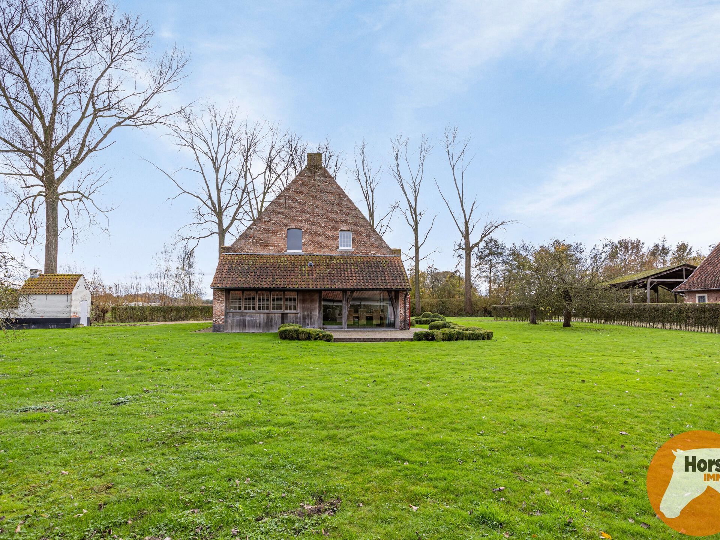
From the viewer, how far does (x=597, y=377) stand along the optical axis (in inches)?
347

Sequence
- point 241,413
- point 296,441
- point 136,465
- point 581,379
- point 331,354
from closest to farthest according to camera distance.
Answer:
point 136,465 < point 296,441 < point 241,413 < point 581,379 < point 331,354

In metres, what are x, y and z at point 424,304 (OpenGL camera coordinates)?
(6.26, -3.33, -38.56)

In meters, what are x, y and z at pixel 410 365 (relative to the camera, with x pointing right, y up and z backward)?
(1.31, -2.47, -10.27)

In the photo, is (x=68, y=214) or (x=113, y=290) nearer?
(x=68, y=214)

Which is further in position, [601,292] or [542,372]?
[601,292]

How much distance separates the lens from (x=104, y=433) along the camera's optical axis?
5.25 meters

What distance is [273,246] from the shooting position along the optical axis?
21305mm

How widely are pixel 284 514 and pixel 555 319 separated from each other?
3454cm

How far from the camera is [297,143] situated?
33698 mm

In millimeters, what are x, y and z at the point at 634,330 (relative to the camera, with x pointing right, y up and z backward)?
(14454, -3194, -21176)

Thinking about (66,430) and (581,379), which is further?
(581,379)

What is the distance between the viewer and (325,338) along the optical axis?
15.3m

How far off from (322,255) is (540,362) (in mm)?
12780

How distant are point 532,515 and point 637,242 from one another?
186ft

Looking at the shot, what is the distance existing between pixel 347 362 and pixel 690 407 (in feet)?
23.2

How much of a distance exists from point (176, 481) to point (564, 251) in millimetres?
39005

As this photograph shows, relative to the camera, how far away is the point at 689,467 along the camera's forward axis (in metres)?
4.73

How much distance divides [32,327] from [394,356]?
21197 mm

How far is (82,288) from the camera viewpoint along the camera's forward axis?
23271 mm

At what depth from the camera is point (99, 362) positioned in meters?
9.95

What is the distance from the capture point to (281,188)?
106 ft

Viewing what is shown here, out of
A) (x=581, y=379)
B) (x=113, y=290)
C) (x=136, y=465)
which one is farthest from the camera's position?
(x=113, y=290)
